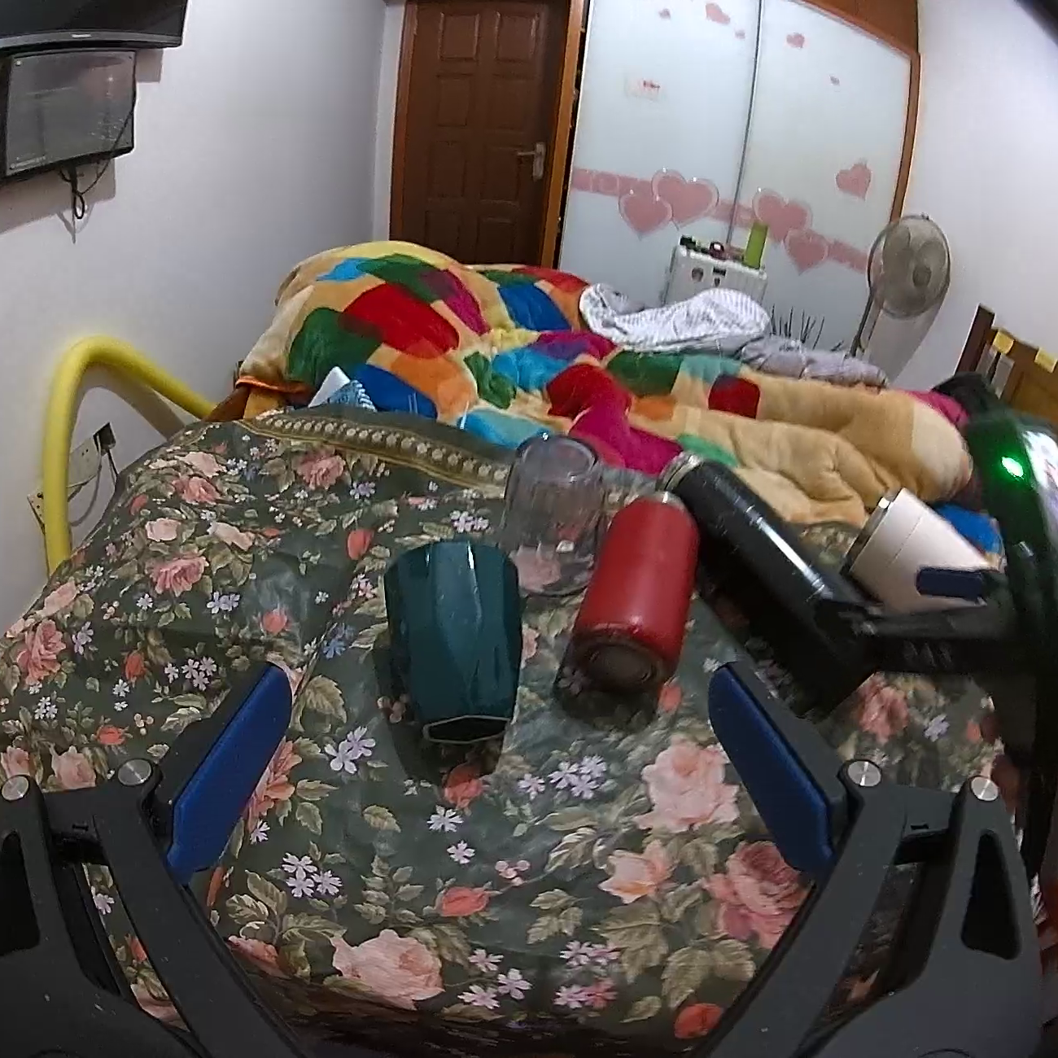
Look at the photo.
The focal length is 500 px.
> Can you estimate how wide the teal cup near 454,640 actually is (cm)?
6.6 cm.
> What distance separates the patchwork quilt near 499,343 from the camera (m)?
0.851 m.
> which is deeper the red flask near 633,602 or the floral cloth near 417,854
The red flask.
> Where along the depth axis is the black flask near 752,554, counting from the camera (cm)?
28.7 cm.
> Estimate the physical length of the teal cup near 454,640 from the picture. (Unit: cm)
10.4 cm.
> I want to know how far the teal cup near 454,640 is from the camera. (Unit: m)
0.223 m.
